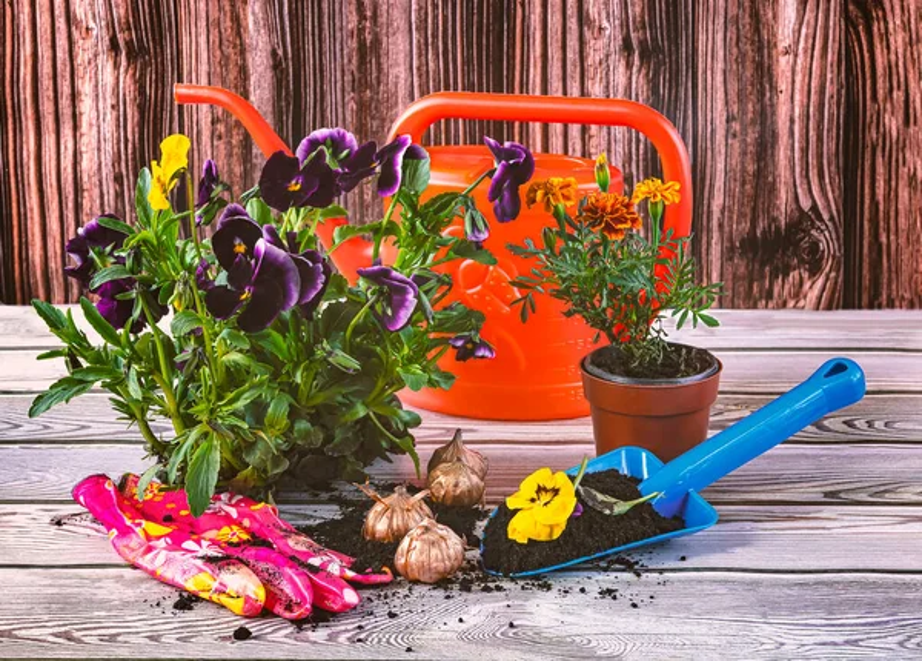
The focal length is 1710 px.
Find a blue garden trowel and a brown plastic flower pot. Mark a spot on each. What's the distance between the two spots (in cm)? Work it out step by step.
Blue garden trowel: at (724, 454), depth ~ 121.4 cm
Brown plastic flower pot: at (650, 409), depth ~ 126.4 cm
Offset in the image plane ~ 5.5 cm
Depth offset = 126.4 - 121.4 = 5.0 cm
Straight-line distance = sqrt(offset in the image plane**2 + depth offset**2) = sqrt(5.5**2 + 5.0**2) = 7.4 cm
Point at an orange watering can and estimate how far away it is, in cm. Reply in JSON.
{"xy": [489, 288], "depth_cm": 139.3}
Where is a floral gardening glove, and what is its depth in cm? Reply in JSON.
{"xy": [245, 546], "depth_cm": 114.4}
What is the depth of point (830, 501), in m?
1.257
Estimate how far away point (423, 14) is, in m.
1.736
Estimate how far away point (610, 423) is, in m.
1.287
